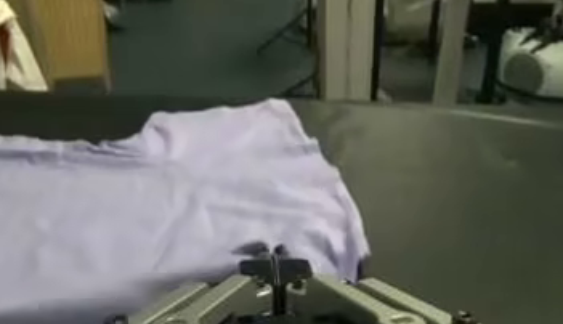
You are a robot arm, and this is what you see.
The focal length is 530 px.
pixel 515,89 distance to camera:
2609 mm
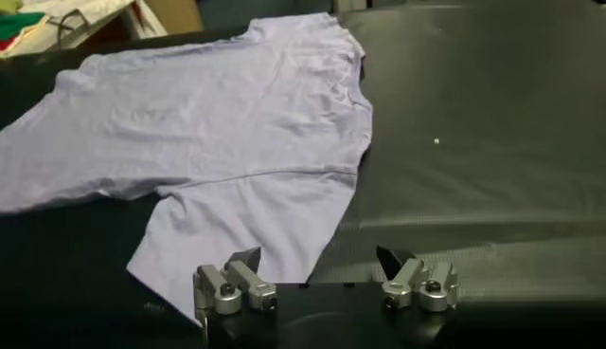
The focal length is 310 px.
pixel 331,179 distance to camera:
304 mm
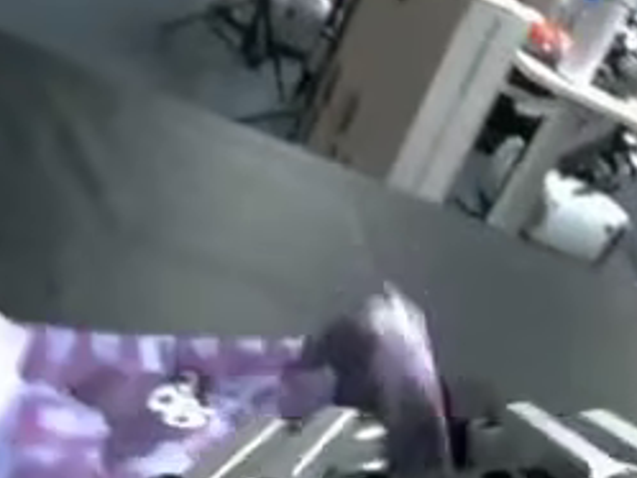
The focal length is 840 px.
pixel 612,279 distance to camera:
689 mm
